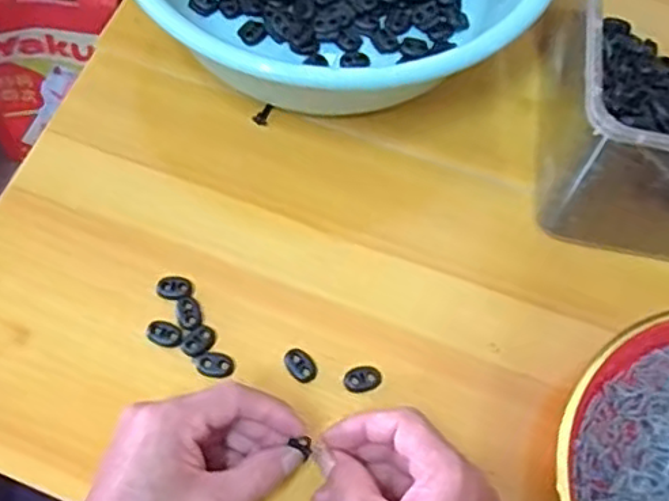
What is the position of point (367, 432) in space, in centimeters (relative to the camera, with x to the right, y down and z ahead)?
(1.7, 9.4, 39.8)

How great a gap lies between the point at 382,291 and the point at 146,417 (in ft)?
0.579

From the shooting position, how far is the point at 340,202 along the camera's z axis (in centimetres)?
56.6

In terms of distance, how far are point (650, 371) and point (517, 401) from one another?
80mm

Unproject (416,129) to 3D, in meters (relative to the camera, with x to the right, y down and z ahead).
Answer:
(0.059, -0.087, 0.556)

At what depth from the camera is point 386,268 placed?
48.9 centimetres

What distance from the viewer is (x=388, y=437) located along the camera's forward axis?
395 mm

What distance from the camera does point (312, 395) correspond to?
0.452 m

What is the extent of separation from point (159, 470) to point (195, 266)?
156 mm

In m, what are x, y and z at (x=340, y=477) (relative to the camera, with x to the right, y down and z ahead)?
(0.003, 0.117, 0.394)

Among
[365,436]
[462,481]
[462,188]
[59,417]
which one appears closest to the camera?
[462,481]

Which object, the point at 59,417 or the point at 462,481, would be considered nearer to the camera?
the point at 462,481

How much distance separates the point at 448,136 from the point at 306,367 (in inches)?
8.09

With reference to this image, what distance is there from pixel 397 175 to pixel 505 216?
0.265ft

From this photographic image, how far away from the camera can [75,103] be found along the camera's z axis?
0.545 metres

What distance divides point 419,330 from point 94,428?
20.5 cm

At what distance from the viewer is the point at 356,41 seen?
1.858ft

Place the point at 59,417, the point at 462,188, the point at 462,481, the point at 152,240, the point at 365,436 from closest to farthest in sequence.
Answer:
1. the point at 462,481
2. the point at 365,436
3. the point at 59,417
4. the point at 152,240
5. the point at 462,188

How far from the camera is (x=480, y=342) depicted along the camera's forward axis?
0.476 metres

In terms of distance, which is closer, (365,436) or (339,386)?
(365,436)

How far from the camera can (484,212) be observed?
21.84 inches

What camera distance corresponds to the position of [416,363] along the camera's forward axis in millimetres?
466

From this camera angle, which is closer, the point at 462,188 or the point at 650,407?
the point at 650,407
